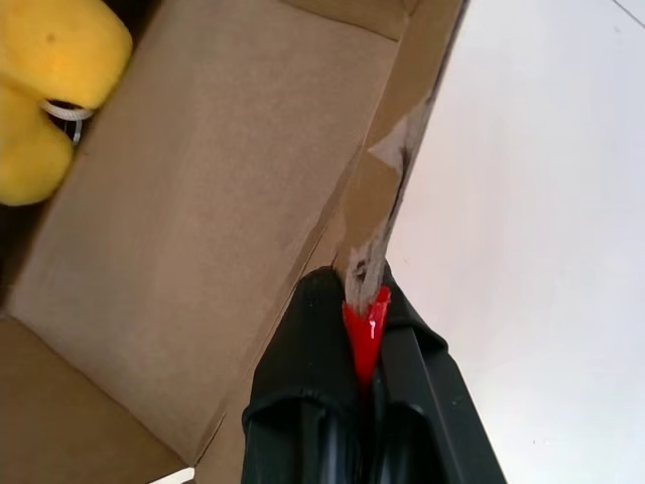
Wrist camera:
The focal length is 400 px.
What's nearer the camera in this picture, the surface at (x=261, y=101) or the red tape at pixel (x=365, y=329)?
The red tape at pixel (x=365, y=329).
Depth-wise, how much farther is the surface at (x=50, y=341) than the surface at (x=270, y=282), in millimetres? No need to be exact.
26 millimetres.
Report the depth value at the surface at (x=54, y=358). In millimetres, please. No need to be exact.
176 millimetres.
Is the surface at (x=154, y=271) in excess of 70 millimetres from the lens? (yes/no)
Yes.
How far off is the surface at (x=254, y=175) from whoever took this picture, in millimetres? No need to be exact.
160 millimetres.
The red tape at pixel (x=365, y=329) and the surface at (x=50, y=341): distance, in millimetres? No need to be exact.
180 millimetres.
distance from the surface at (x=54, y=358) to the surface at (x=261, y=101), in millimetres? No need to be exact.
146 millimetres.
How far off is the surface at (x=163, y=266) from whoever took this picture, in millimetres? No need to be exact.
168 millimetres.
